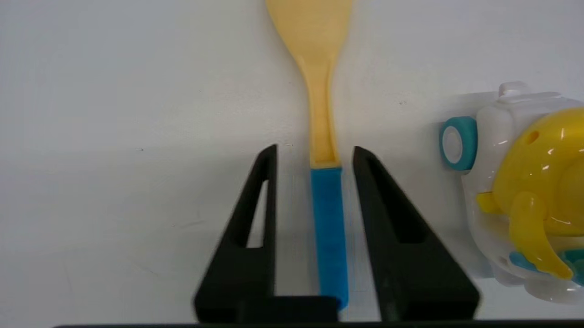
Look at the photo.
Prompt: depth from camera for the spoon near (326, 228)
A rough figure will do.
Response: 14 centimetres

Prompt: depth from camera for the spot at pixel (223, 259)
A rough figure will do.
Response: 8 centimetres

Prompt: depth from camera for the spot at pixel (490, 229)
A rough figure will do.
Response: 13 centimetres

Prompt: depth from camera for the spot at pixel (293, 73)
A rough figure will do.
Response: 15 centimetres

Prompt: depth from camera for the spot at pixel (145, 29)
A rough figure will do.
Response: 14 centimetres

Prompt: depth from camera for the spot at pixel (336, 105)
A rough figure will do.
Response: 15 centimetres

